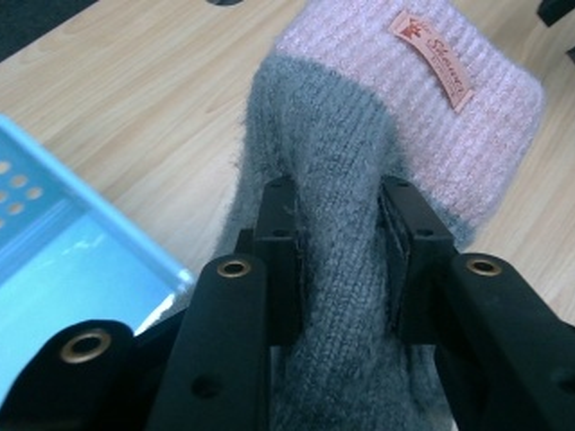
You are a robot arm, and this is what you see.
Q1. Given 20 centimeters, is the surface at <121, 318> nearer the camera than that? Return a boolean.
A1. false

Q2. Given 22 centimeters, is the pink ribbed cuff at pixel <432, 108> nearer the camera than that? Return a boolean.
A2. true

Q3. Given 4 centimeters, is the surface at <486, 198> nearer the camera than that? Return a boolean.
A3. false

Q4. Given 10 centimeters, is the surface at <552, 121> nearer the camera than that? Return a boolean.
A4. false

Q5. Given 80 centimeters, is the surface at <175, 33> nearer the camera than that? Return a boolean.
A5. true

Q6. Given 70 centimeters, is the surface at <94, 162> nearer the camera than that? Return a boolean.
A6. true

